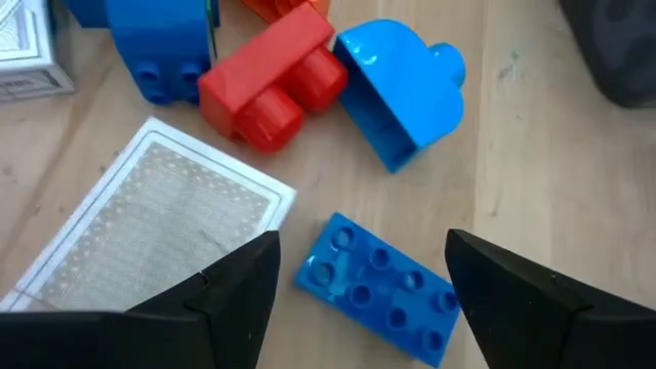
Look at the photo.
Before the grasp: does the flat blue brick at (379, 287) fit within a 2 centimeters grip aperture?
No
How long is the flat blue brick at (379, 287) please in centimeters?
6.5 centimeters
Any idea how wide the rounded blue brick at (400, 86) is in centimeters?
6.0 centimeters
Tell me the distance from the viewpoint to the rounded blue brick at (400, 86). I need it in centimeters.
14.5 centimeters
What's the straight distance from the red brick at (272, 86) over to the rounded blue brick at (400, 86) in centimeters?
5.5 centimeters
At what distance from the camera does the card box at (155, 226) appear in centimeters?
11.9 centimeters
